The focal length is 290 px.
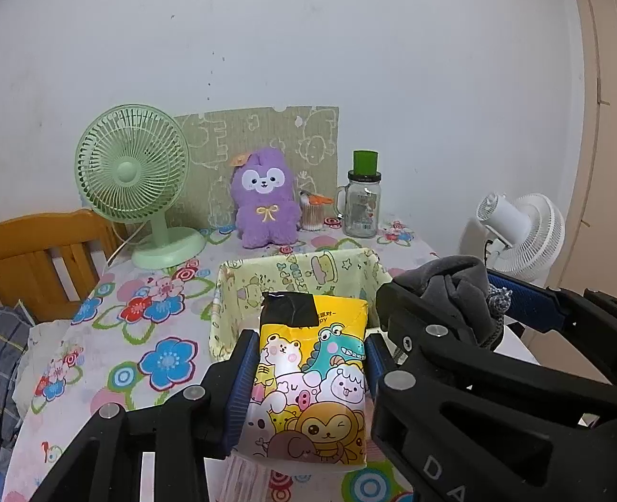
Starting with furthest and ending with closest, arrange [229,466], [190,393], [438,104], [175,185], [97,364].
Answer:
[438,104], [175,185], [97,364], [229,466], [190,393]

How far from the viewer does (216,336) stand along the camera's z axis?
24.5 centimetres

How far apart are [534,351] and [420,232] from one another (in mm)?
955

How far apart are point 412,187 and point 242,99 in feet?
1.638

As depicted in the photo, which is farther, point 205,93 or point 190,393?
point 205,93

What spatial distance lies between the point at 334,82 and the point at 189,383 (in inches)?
26.14

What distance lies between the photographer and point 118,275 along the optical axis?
51.0 cm

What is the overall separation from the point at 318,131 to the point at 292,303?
617mm

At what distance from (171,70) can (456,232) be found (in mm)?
930

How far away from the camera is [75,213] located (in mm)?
576

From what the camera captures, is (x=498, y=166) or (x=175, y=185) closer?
(x=175, y=185)

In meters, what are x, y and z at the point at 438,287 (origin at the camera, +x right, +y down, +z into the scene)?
(0.050, 0.014, 0.105)

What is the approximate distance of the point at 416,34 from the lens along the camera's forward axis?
567 millimetres

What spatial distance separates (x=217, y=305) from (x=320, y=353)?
199 mm

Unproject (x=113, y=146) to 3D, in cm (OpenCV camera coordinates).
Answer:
(-31.8, -17.3, 38.0)

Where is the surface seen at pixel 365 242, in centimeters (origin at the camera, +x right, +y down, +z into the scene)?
(12.3, -1.9, 62.4)

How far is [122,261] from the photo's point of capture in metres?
0.563

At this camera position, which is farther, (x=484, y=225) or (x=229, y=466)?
(x=484, y=225)

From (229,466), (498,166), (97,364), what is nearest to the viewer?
(229,466)

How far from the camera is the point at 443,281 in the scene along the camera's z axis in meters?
0.105

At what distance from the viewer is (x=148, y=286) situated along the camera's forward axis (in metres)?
0.479

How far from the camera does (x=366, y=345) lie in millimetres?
108

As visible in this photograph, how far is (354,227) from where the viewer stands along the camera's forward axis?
25.02 inches
